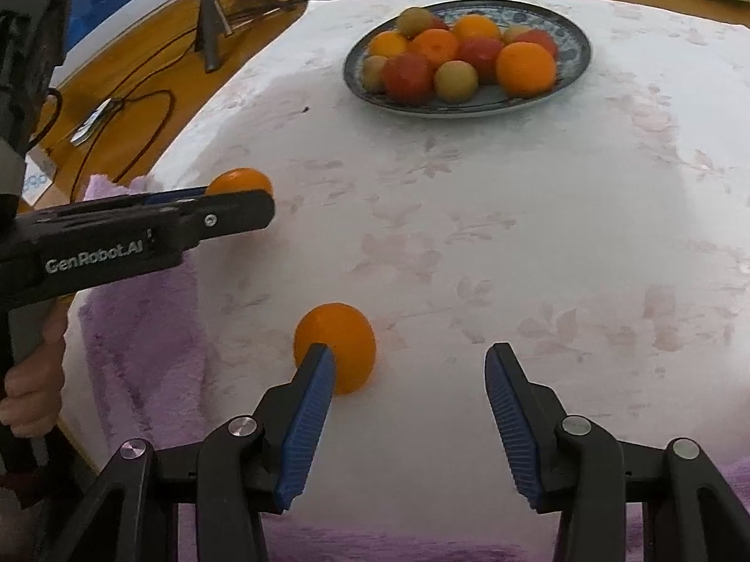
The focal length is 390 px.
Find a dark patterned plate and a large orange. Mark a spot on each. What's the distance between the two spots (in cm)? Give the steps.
Dark patterned plate: pixel (506, 12), depth: about 27.3 cm
Large orange: pixel (336, 326), depth: about 13.5 cm
Gap across the image: about 25.4 cm
Depth gap = 27.3 - 13.5 = 13.8 cm
Distance = sqrt(gap across the image^2 + depth gap^2) = sqrt(25.4^2 + 13.8^2) = 28.9 cm
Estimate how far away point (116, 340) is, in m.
0.153
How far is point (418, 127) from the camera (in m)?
0.225
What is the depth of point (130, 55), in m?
0.458
